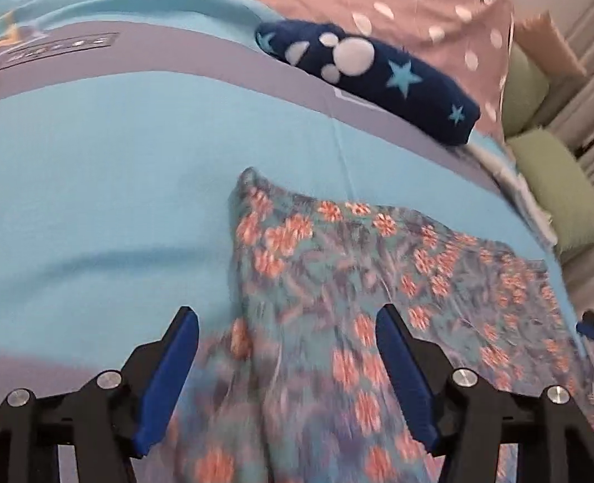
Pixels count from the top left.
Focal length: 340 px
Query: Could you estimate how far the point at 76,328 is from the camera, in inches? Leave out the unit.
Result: 5.1
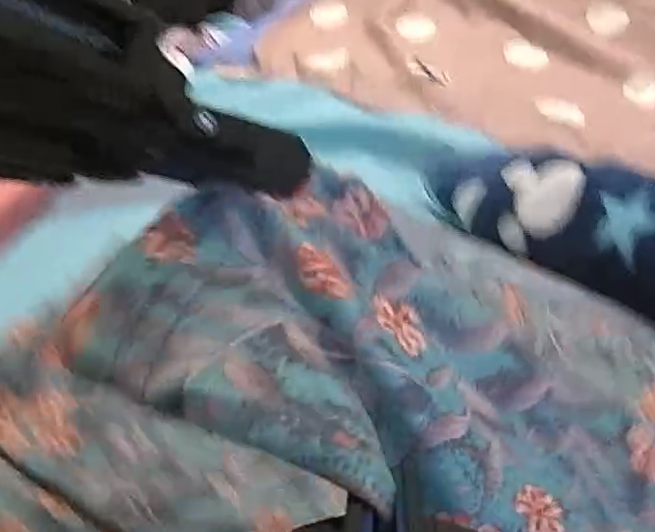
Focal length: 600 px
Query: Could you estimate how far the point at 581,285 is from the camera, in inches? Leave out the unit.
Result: 15.5
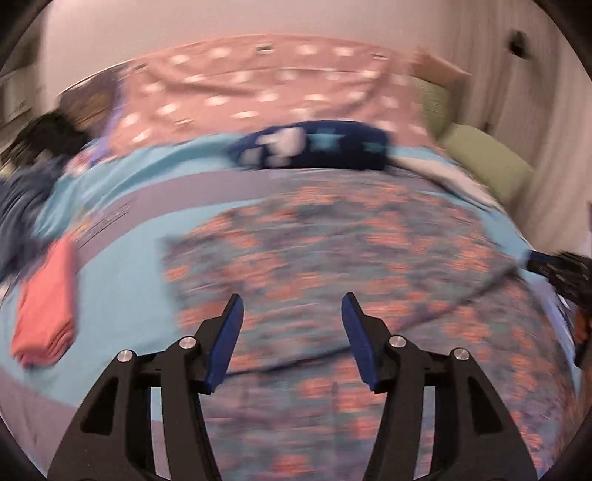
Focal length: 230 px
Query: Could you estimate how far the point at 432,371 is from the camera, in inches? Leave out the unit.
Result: 2.3
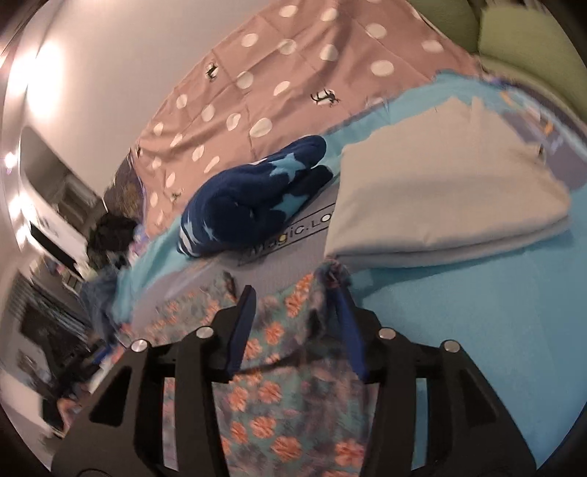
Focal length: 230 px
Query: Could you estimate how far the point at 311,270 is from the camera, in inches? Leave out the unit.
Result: 7.7
